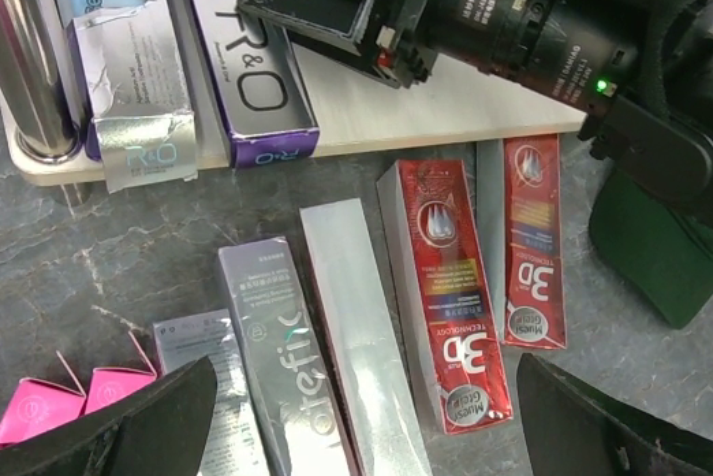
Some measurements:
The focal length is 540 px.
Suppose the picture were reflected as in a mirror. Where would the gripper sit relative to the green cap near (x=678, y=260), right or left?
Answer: right
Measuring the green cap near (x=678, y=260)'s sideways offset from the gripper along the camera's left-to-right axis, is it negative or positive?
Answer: positive
